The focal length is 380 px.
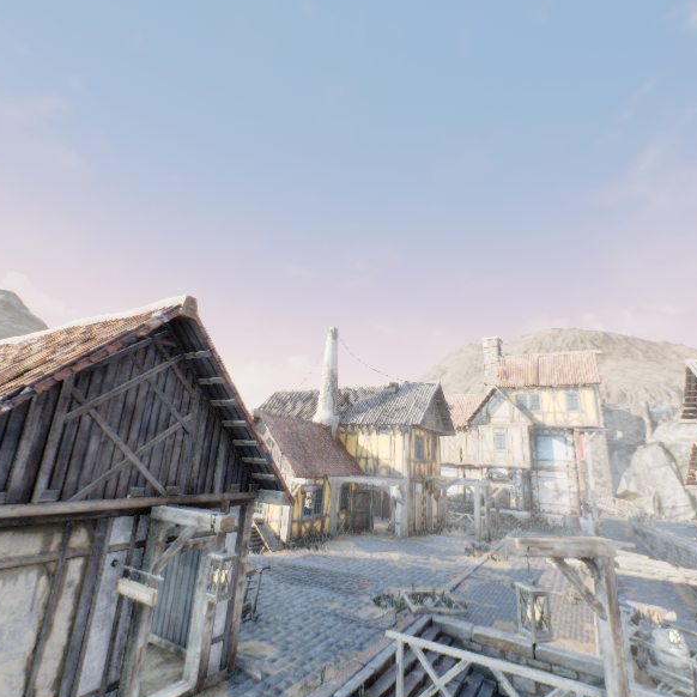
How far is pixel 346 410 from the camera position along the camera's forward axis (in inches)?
984

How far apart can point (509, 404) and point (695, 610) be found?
14.9m

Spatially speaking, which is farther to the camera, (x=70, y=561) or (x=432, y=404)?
(x=432, y=404)

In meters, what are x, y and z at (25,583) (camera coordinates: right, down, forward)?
(-3.85, 2.82, 4.60)

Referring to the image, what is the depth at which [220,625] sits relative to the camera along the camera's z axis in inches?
272

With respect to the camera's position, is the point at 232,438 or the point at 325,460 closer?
the point at 232,438

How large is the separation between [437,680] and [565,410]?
26168 mm

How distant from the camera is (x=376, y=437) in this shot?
896 inches

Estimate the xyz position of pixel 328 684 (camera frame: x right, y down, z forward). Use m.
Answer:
(-0.34, 5.87, 6.72)

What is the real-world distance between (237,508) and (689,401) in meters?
25.4

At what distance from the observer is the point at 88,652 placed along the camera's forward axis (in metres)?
5.10

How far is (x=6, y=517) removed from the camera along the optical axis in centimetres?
426

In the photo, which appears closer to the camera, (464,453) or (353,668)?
(353,668)

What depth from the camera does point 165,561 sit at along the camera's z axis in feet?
18.2

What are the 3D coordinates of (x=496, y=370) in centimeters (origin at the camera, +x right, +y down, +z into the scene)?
(1259, 197, 3260)

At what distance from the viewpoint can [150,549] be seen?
5702mm

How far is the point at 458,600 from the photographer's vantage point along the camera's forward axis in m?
11.5

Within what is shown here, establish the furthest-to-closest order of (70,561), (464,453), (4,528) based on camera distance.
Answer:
(464,453), (70,561), (4,528)

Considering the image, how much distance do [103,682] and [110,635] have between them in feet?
1.75

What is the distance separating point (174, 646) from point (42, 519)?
4718 mm

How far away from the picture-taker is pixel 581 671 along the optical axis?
8.32 metres

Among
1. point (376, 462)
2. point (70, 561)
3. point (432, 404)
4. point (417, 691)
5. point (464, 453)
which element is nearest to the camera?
point (70, 561)

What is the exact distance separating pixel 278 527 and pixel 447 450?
753 inches
